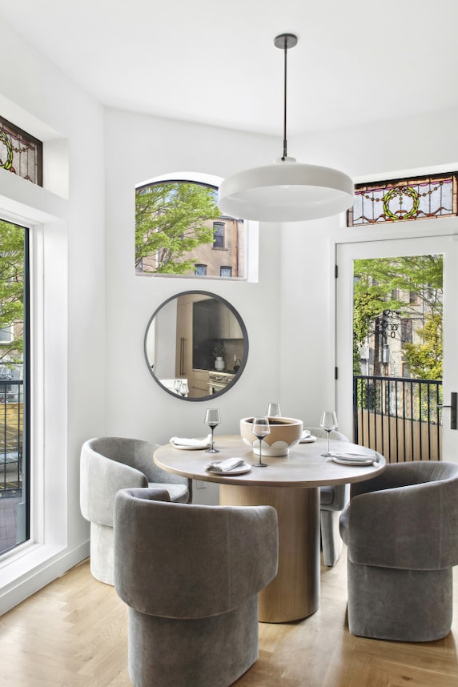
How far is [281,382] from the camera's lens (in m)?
4.30

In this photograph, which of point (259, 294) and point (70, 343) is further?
point (259, 294)

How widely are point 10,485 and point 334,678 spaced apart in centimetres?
199

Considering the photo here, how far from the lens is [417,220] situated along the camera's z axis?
391 cm

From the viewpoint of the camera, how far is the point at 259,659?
92.0 inches

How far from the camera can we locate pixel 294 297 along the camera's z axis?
428cm

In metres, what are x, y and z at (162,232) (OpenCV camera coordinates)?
(-0.51, -0.86, 4.19)

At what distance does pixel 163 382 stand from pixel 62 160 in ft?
5.38

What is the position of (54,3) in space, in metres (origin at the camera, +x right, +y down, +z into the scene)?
(-0.84, -1.63, 2.57)

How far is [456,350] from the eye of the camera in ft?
12.4

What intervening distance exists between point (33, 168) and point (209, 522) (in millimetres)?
2469

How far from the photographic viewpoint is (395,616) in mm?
2471

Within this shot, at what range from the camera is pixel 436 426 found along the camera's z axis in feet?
12.6

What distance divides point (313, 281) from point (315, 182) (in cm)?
192

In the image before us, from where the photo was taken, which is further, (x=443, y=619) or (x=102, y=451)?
(x=102, y=451)

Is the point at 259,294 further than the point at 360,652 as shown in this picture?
Yes

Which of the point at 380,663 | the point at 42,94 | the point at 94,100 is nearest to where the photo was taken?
the point at 380,663

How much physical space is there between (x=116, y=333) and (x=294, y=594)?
2.06m

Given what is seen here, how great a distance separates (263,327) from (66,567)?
7.12 ft

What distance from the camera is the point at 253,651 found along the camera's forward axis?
88.7 inches

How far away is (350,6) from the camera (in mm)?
2613

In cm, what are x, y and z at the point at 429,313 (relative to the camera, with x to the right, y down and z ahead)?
(144, -22, 389)

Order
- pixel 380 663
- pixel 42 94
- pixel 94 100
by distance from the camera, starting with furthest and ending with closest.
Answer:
pixel 94 100 → pixel 42 94 → pixel 380 663
